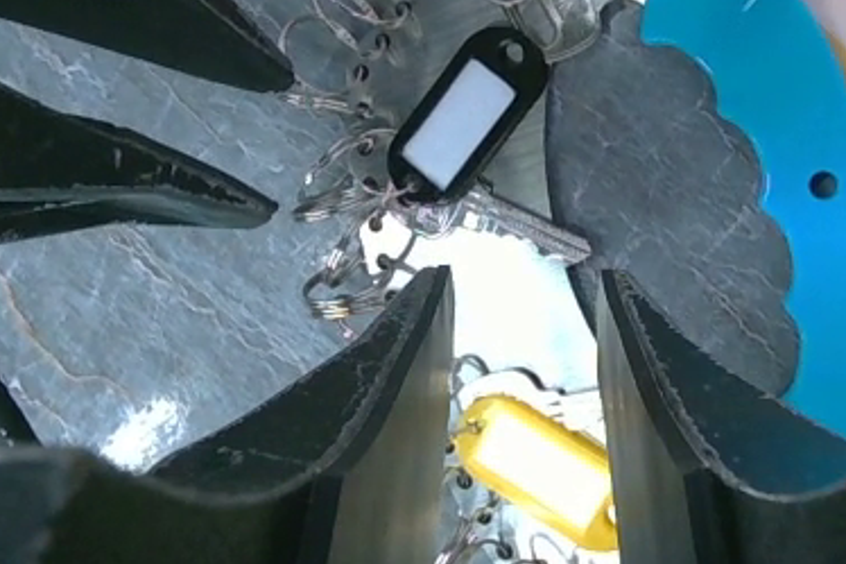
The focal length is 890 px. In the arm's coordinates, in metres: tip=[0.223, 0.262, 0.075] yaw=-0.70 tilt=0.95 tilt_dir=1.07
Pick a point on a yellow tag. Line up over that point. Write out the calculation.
Yellow tag: pixel (534, 472)
Where the gripper would land: (596, 271)
Error right in the picture ≈ -0.015 m
Error up in the picture ≈ -0.046 m
Picture right, in the arm's axes = (cos(yaw), sin(yaw)) = (cos(-0.70), sin(-0.70)) = (0.765, -0.644)
Picture up, in the arm's axes = (-sin(yaw), cos(yaw)) = (0.644, 0.765)
Move = error right × picture right + error up × picture up = -0.015 × (0.765, -0.644) + (-0.046) × (0.644, 0.765) = (-0.041, -0.026) m
New position = tip + move = (0.223, 0.262) + (-0.041, -0.026) = (0.182, 0.236) m
Distance to move = √((-0.041)² + (-0.026)²) = 0.049 m
Lined up before the move (within 0.02 m)? 0.049 ≥ 0.02, so no
